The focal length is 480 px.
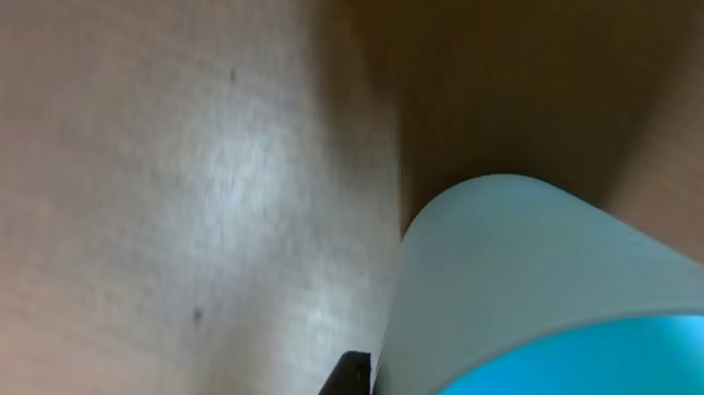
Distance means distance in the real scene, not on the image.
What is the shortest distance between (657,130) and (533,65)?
44 millimetres

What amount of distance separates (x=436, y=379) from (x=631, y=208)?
0.11 m

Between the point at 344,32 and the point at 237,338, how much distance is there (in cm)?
10.8

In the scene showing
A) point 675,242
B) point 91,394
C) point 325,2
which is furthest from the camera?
point 91,394

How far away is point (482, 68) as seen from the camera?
129mm

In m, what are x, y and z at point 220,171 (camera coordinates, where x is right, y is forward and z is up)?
(-0.039, 0.141, 0.007)

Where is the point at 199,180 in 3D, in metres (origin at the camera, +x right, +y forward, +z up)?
(-0.045, 0.142, 0.005)

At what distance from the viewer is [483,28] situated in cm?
12.5

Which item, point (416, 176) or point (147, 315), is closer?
point (416, 176)

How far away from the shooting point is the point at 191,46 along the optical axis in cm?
12.7

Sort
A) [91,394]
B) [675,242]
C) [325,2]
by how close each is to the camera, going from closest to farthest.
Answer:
[325,2]
[675,242]
[91,394]

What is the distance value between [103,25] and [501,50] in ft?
0.34

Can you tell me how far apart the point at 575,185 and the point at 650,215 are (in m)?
0.03

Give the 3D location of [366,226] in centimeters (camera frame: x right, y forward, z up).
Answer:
(0.5, 14.8, -0.9)

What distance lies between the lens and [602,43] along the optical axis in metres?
0.13

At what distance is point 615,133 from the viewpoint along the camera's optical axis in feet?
0.45

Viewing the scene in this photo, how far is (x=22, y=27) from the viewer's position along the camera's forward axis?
125mm

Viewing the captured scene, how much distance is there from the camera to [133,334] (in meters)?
0.17

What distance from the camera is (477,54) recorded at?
0.418 ft

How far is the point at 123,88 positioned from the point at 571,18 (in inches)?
4.78

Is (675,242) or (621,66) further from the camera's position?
(675,242)

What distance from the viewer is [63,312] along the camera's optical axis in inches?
6.37

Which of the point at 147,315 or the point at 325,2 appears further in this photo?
the point at 147,315
